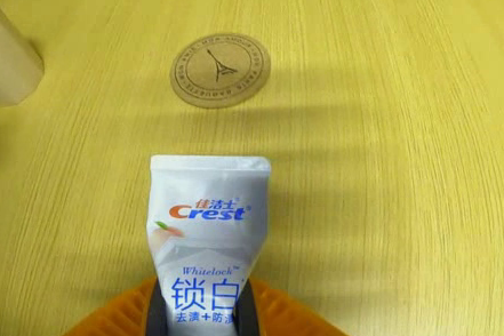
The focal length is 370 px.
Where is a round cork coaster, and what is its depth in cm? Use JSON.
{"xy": [220, 68], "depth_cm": 34.8}
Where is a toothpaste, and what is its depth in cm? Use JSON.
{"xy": [209, 188], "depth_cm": 14.3}
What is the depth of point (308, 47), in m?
0.34
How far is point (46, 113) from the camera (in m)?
0.37
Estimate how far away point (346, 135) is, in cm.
27.7
